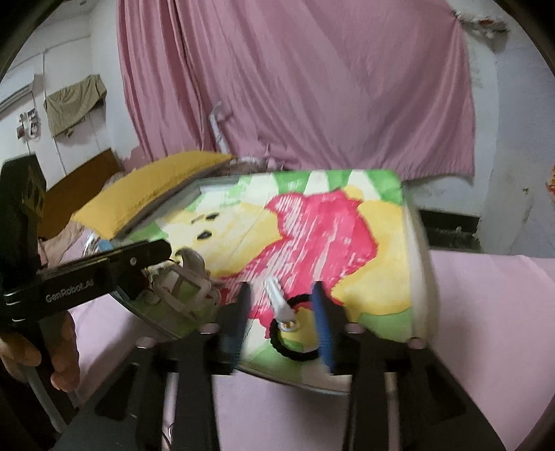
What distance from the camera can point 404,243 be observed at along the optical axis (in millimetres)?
195

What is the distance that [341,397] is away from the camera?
0.105m

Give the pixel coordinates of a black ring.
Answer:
(295, 343)

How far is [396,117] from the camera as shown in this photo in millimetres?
981

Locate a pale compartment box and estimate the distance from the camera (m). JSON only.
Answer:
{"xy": [184, 281], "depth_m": 0.172}

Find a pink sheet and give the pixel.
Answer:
(486,312)

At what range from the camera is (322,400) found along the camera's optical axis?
0.106 m

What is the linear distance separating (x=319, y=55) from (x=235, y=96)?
24.44 inches

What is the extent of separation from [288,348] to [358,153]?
130.7cm

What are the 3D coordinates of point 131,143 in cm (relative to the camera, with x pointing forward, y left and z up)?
(184.9, 167.7, 103.2)

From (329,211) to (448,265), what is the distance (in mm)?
161

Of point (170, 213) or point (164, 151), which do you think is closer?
point (170, 213)

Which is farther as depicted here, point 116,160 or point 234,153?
point 116,160

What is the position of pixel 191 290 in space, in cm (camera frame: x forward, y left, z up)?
(17.3, 7.7, -5.0)

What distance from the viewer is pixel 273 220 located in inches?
11.12

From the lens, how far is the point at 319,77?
3.274 ft

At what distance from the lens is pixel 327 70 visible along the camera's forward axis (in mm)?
958

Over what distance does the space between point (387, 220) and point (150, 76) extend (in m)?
2.129

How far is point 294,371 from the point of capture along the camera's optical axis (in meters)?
0.125

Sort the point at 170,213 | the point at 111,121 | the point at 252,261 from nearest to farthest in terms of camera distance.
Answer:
1. the point at 252,261
2. the point at 170,213
3. the point at 111,121
